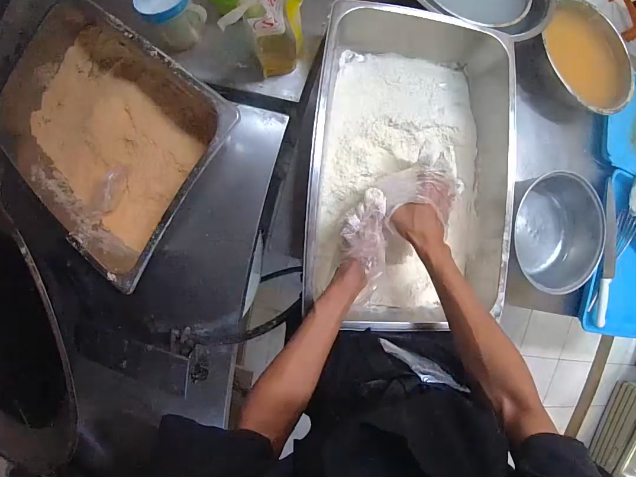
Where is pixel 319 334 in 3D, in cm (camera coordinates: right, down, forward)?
(0.0, 12.2, 45.7)

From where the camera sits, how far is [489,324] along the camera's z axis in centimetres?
41.4

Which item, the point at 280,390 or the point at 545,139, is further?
the point at 545,139

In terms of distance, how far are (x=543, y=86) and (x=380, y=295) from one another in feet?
2.035

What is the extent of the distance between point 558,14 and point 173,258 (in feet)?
2.923

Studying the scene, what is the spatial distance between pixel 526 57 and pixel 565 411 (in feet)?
6.218

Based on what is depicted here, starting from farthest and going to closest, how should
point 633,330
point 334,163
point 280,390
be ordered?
point 633,330 → point 334,163 → point 280,390

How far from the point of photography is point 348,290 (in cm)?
48.8

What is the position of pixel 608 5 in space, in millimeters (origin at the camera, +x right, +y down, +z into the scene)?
(1793, -1580, 1442)

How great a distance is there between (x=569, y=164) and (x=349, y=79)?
513 millimetres

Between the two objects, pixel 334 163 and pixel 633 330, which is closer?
pixel 334 163

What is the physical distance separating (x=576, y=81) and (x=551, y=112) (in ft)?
0.439

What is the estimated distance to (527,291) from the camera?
0.848 m

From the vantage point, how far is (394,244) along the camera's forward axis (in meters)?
0.609

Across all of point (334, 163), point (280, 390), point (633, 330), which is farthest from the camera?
point (633, 330)

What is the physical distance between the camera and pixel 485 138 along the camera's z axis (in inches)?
24.59

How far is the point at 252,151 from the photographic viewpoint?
630 millimetres

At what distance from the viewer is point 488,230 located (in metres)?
0.602

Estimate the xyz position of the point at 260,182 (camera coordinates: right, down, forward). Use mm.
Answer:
(-103, -97, 632)

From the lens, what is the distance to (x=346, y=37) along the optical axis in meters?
0.650

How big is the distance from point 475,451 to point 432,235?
0.980 ft

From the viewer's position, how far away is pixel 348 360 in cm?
48.9
